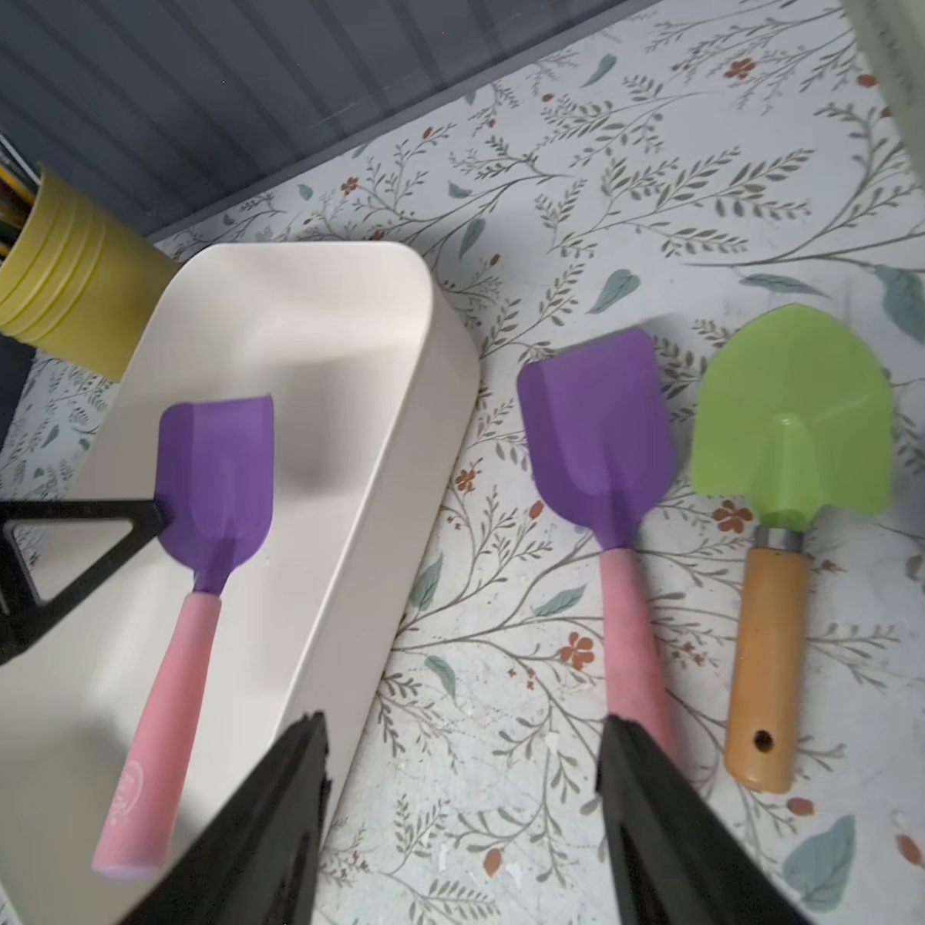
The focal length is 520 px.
> If I want to set a napkin beside the purple shovel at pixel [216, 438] on the side away from the green trowel, which side of the purple shovel is that in the image, right or left?
left
> If I crop a thin strip at a time from the left side, which of the purple shovel or the green trowel stays in the picture longer?
the green trowel
